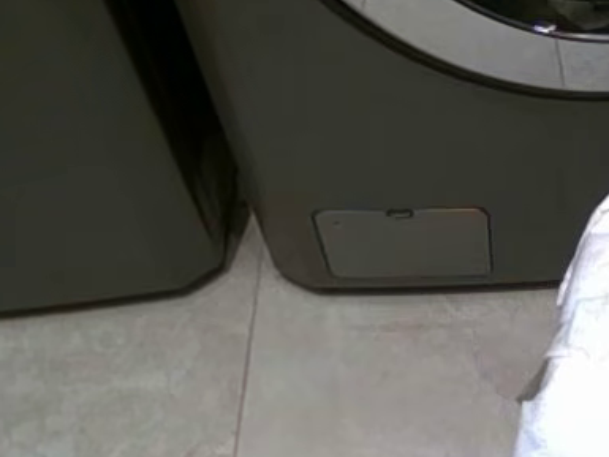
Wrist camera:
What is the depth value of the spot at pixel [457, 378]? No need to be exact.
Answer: 102 centimetres
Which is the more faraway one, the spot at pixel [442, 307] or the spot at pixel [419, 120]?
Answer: the spot at pixel [442, 307]
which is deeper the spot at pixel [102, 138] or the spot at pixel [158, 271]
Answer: the spot at pixel [158, 271]
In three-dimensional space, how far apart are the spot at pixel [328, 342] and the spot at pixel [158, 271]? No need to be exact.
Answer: 18 centimetres
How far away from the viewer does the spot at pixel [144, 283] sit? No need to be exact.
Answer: 110 centimetres
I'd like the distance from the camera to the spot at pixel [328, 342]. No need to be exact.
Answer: 107 centimetres
